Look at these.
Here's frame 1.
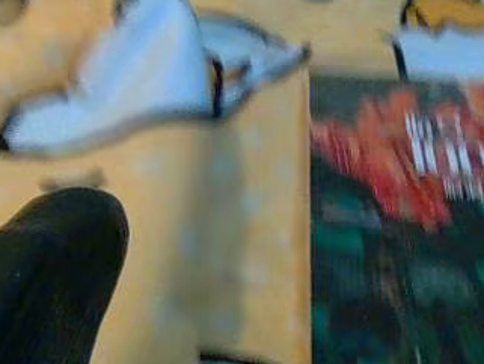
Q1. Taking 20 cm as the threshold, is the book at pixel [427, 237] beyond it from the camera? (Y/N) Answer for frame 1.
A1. Y

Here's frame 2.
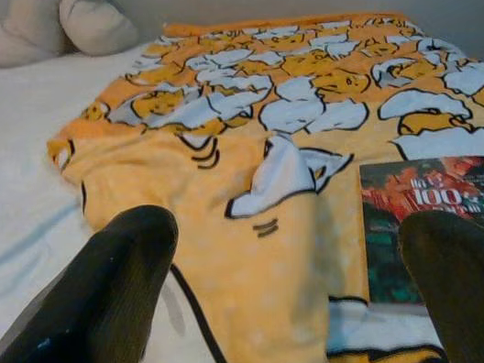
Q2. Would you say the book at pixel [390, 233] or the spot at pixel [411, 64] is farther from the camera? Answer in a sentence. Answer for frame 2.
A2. My answer is the spot at pixel [411, 64].

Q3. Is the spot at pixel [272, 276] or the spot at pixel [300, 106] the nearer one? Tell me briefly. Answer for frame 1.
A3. Should be the spot at pixel [272, 276].

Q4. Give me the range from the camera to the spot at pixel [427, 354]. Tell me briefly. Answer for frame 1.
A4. Estimated at 24.5 cm.

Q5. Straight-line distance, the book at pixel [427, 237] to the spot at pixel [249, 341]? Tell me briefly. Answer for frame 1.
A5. Somewhere around 10.2 cm.

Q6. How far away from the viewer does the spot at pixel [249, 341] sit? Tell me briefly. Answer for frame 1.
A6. 24.2 cm.

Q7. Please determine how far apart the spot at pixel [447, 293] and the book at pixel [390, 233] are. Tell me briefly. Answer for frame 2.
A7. About 29.3 cm, straight-line.

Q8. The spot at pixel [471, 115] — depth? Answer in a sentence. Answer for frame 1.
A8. Its depth is about 35.5 cm.

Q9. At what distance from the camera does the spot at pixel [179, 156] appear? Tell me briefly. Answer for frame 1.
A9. Looks like 23.0 cm.

